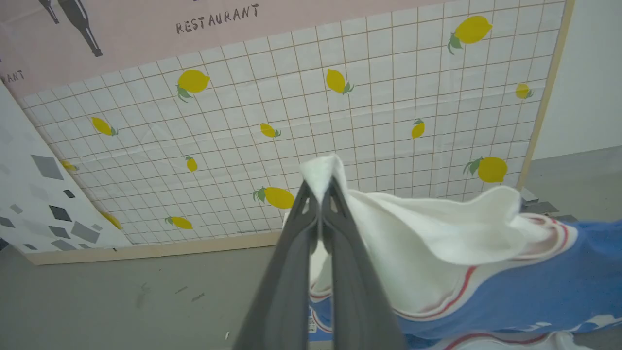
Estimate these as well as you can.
### Is the lemon-patterned grid panel near (340, 122) nearer than 30 centimeters to the camera or not?
nope

### Can you tell me which is farther away, the spot at (272, 53) or the spot at (564, 178)?
the spot at (564, 178)

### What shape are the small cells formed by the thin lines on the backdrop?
The cells are roughly square.

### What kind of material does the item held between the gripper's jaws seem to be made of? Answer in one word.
Fabric

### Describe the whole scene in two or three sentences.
A dark two-jawed gripper is holding a piece of white cloth above a plain grey surface, with blue and white cloth at the right. Behind it is a grid-patterned backdrop decorated with yellow lemons, topped by a pink band with the word "RESTAURANT" on it. At the left is a white area scattered with grey four-sided shapes.

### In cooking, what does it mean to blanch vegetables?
It means briefly boiling them and then cooling them quickly, usually in ice water.

